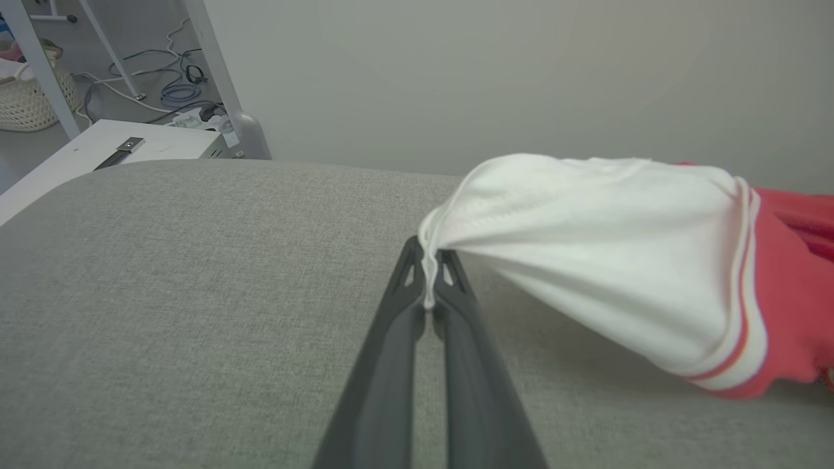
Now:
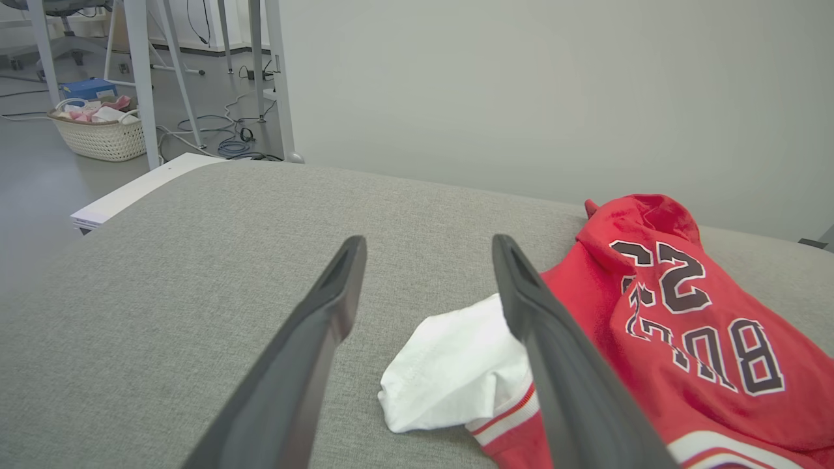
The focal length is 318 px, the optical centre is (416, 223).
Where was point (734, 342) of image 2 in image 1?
out of view
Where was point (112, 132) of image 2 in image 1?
[11, 94]
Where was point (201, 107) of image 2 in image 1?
[134, 40]
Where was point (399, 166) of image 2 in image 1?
[406, 129]
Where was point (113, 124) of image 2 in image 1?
[8, 82]
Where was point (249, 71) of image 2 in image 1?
out of view
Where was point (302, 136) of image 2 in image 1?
[250, 89]
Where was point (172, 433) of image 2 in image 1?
out of view
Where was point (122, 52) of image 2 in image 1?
out of view
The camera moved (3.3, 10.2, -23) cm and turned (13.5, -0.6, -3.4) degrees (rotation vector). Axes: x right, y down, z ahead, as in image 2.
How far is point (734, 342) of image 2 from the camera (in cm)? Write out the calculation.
In image 1: out of view, so can't triangulate
Estimated depth ≈ 22.9 cm
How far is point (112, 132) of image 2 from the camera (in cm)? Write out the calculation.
In image 1: (11, 94)
Lens distortion: too large to triangulate
Estimated depth ≈ 102.3 cm
